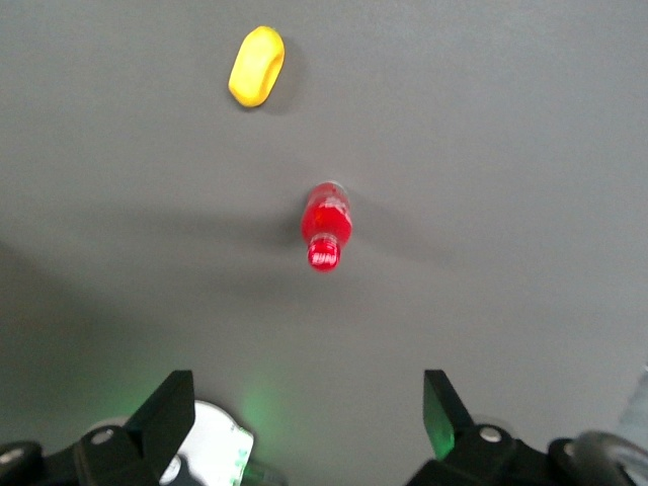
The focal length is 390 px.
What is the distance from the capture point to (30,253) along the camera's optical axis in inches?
20.40

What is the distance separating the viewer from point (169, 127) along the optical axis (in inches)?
18.22

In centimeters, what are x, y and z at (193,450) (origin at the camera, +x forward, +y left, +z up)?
(54.3, 18.9, -29.0)

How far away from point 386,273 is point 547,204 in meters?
0.23

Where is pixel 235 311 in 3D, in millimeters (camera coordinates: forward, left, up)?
(551, 132, -96)

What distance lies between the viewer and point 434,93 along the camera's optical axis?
1.482 ft

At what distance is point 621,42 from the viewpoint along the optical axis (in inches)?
17.09

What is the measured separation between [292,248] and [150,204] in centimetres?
18.9

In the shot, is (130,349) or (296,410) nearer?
(130,349)

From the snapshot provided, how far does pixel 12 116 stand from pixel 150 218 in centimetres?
19.1

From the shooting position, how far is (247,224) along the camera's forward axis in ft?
1.66

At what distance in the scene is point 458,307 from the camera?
55.2 centimetres

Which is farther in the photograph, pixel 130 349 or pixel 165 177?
pixel 130 349

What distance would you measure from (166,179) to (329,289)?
10.01 inches

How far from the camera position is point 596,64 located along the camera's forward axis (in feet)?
1.45

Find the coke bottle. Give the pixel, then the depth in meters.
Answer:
(326, 224), 0.362 meters

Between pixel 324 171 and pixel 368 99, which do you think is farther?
pixel 324 171

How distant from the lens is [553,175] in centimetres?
48.7
